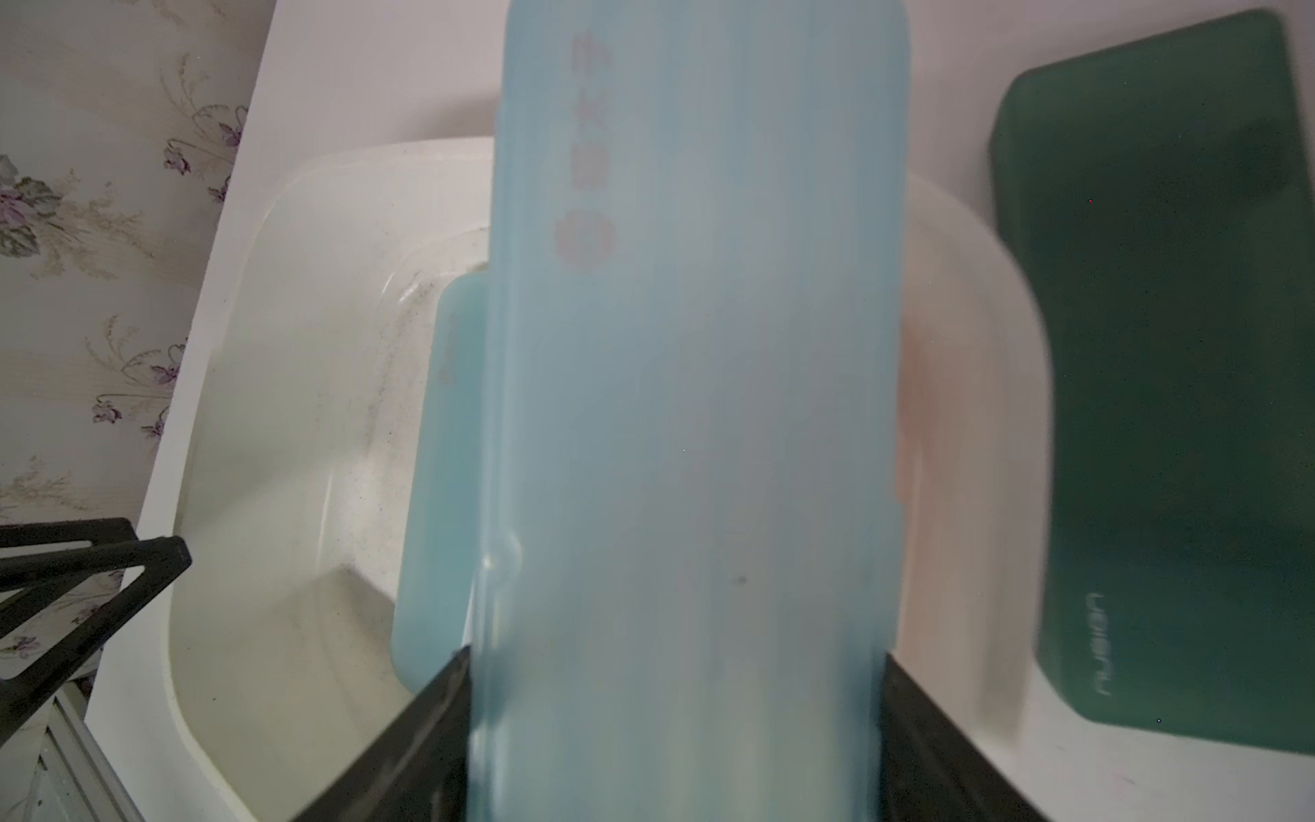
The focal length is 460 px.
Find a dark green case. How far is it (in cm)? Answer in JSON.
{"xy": [1148, 158], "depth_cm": 14.6}
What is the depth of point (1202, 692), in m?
0.130
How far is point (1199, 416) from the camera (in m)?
0.136
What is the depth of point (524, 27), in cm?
7.8
